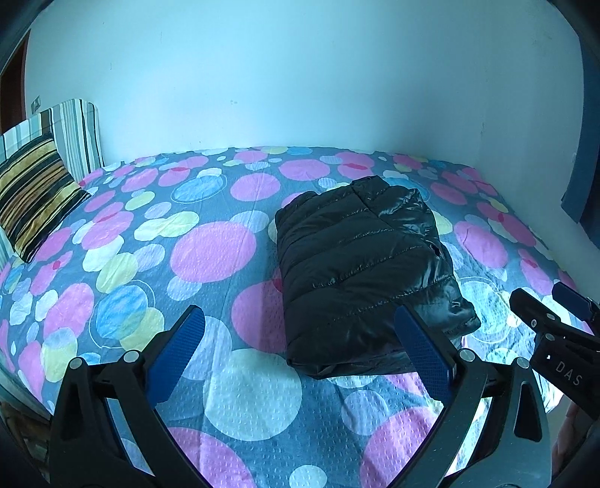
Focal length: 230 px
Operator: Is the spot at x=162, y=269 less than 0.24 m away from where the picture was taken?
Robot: No
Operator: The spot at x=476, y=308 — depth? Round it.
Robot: About 0.29 m
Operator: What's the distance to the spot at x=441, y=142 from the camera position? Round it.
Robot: About 0.82 m
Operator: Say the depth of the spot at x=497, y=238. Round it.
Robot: About 0.44 m
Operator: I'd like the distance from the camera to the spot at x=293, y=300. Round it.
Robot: About 0.23 m
